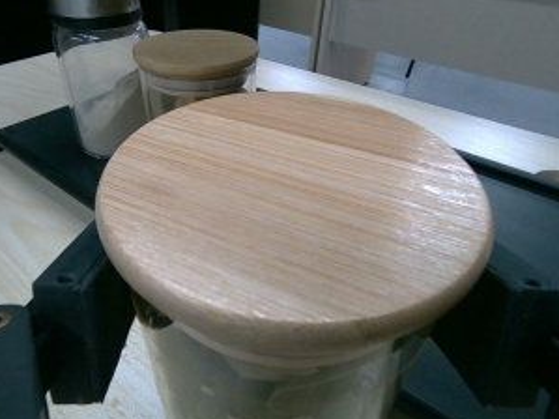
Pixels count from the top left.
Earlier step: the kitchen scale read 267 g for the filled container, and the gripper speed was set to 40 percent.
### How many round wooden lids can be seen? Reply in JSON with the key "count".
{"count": 2}

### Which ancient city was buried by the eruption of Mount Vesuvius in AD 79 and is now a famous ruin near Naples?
The city was Pompeii.

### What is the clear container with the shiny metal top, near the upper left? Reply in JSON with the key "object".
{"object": "glass shaker jar"}

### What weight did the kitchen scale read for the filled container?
The kitchen scale read 267 g for the filled container.

### What's the camera depth reading for the round wooden lid at pixel (294, 206)? (Unit: inches) Format: JSON
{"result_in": 3}

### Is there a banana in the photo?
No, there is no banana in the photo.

